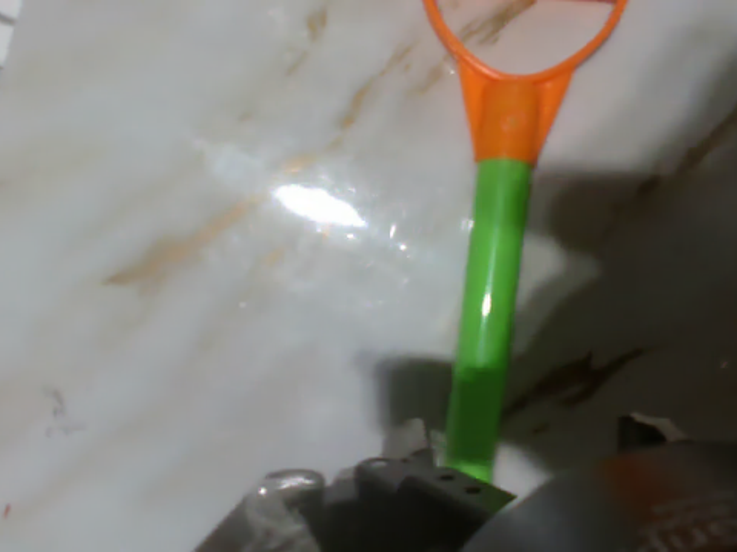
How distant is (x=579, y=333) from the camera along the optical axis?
0.896ft

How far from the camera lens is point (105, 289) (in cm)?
28.3

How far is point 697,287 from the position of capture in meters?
0.268

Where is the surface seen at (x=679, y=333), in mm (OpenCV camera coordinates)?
(123, 23, 271)

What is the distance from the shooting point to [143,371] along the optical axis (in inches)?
11.26

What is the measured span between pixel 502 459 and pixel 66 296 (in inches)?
7.37

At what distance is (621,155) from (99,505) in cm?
25.3

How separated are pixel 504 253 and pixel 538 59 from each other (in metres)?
0.077

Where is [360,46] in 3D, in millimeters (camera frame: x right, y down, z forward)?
(-3, -87, 266)

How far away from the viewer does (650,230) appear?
0.267 meters

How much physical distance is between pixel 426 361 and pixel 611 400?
0.076m

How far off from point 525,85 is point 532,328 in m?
0.094

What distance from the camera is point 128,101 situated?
274mm

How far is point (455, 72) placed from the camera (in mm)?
265

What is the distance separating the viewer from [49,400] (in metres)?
0.290

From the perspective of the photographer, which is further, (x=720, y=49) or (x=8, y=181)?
(x=8, y=181)

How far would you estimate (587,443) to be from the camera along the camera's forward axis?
0.278m

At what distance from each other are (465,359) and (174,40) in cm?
16.4

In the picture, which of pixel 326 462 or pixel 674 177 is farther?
pixel 326 462

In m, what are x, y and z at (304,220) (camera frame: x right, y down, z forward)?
(-0.025, -0.022, 0.275)
